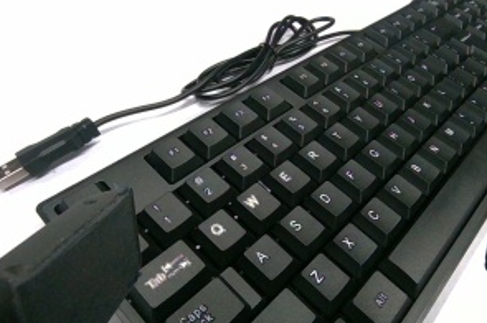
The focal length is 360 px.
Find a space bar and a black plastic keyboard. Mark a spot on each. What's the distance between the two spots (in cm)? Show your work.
Space bar: at (408, 267), depth: about 13.6 cm
Black plastic keyboard: at (316, 195), depth: about 14.9 cm
Offset across the image: about 4.3 cm
Depth offset = 14.9 - 13.6 = 1.3 cm
Straight-line distance = sqrt(offset across the image^2 + depth offset^2) = sqrt(4.3^2 + 1.3^2) = 4.5 cm
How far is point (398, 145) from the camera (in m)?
0.177
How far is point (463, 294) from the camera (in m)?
0.150
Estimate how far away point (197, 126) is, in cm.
16.3
